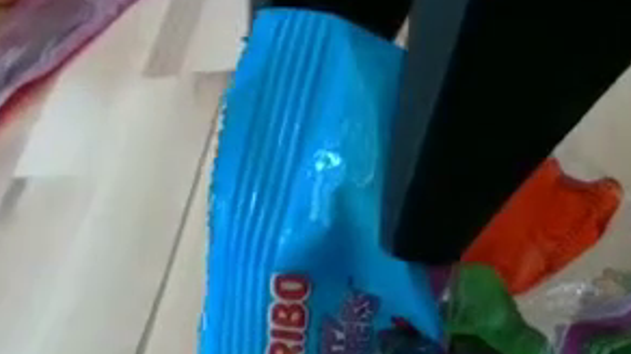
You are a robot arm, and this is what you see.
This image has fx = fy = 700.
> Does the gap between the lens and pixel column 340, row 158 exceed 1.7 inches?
yes
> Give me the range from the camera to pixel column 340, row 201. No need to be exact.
around 4 inches
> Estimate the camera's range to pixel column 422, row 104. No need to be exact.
around 3 inches
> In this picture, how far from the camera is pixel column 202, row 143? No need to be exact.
around 10 inches
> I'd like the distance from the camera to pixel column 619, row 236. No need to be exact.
around 7 inches
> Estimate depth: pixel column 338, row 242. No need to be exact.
around 4 inches
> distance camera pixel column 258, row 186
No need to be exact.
around 4 inches
